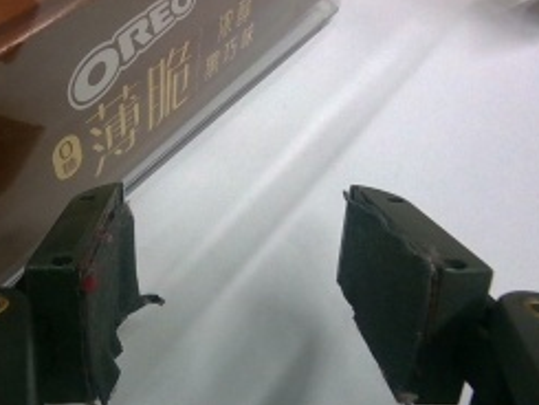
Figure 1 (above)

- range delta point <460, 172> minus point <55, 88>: 7.3 centimetres.
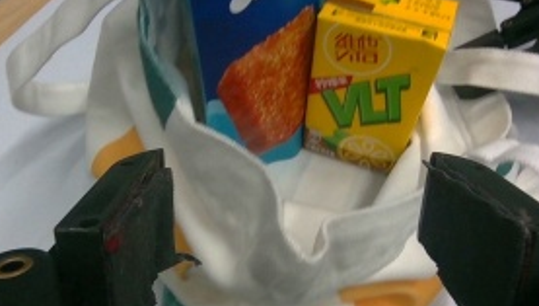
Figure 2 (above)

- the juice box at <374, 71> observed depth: 22.3 centimetres.
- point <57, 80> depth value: 33.9 centimetres.
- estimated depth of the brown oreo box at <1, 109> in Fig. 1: 7.7 centimetres.
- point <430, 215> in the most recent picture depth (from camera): 9.8 centimetres.
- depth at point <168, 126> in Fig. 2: 15.4 centimetres.
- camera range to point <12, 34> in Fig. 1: 7.3 centimetres.
